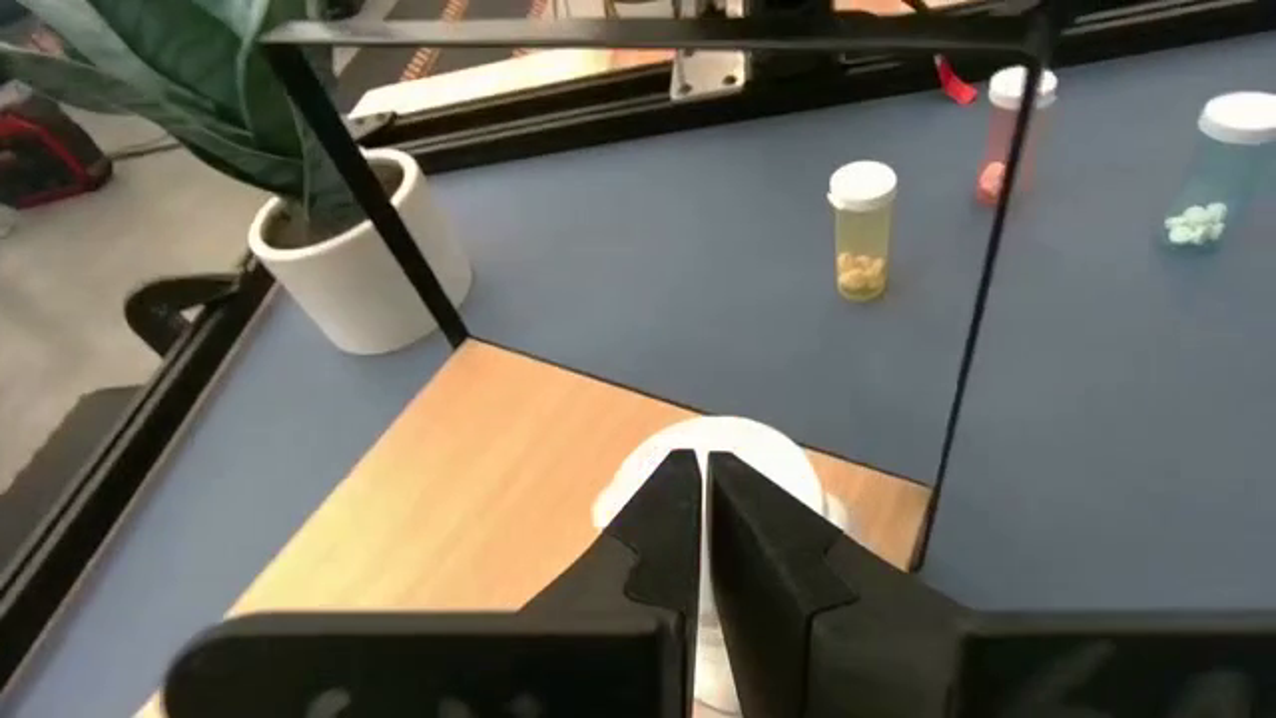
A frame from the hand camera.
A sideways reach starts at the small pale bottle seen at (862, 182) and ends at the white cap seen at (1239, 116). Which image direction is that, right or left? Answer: right
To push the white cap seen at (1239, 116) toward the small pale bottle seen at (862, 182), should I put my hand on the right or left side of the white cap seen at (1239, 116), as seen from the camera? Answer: right
